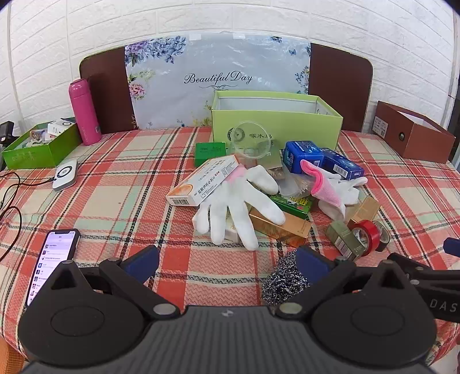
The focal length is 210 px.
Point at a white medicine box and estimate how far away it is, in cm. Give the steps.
Pixel: (204, 179)
Edge pixels: (176, 205), (233, 155)
Apparent span = √((233 - 176)² + (205 - 155)²) = 76 px
Actual span ≈ 11.9 cm
Distance from the camera = focal length · actual span / apparent span = 210 · 11.9 / 76 = 32.9 cm
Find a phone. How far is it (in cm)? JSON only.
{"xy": [53, 262], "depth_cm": 21.6}
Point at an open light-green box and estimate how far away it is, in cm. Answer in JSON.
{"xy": [275, 122], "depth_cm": 39.9}
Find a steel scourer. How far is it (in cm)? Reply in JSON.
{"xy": [283, 280], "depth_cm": 20.0}
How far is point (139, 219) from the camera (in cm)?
29.7
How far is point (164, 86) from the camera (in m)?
0.489
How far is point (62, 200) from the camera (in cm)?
32.1
